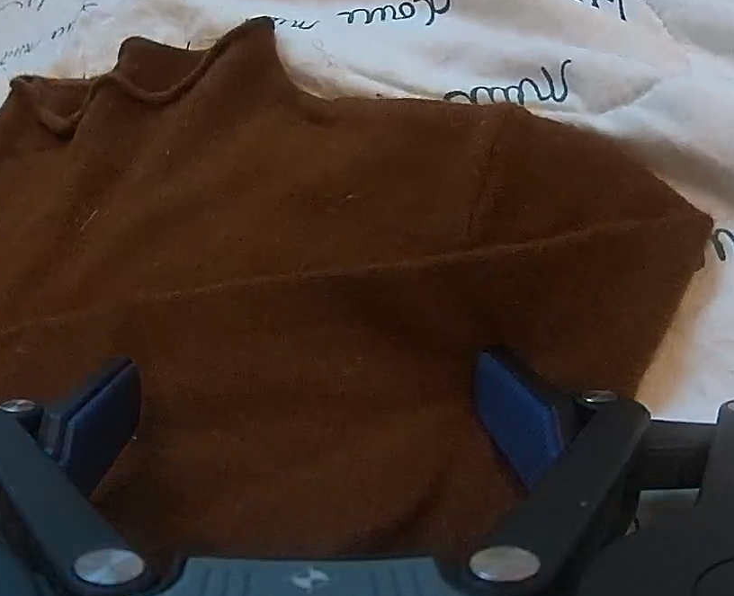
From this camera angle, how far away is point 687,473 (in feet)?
0.284

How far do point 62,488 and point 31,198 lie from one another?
21.9cm

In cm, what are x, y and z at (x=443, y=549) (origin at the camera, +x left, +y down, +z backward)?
(-1.6, 5.1, -12.8)

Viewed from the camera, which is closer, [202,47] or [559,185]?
[559,185]

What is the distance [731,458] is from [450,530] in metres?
0.067

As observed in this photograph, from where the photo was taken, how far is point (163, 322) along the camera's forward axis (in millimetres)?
187

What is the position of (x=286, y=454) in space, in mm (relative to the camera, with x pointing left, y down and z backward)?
(18, 36, -150)

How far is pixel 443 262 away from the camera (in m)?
0.157

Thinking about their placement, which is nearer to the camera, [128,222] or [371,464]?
[371,464]

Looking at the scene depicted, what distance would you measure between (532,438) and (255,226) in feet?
0.386

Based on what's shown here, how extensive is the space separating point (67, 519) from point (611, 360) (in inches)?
4.27

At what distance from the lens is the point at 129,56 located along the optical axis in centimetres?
26.7

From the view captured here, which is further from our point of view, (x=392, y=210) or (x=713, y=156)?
(x=392, y=210)

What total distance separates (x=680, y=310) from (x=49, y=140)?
0.878 feet

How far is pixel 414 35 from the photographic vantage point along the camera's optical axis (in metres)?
0.231

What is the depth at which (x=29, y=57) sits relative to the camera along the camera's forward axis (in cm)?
34.3

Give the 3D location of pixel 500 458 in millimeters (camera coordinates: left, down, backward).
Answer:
(-28, 34, -135)

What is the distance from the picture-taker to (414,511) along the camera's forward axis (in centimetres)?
13.4

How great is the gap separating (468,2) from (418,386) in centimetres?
14.9

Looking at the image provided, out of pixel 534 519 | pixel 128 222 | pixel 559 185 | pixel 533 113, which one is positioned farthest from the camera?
pixel 128 222

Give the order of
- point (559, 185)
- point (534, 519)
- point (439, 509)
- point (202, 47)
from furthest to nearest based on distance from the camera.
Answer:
point (202, 47) > point (559, 185) > point (439, 509) > point (534, 519)

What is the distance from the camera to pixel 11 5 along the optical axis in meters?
0.411

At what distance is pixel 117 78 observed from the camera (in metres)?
0.259
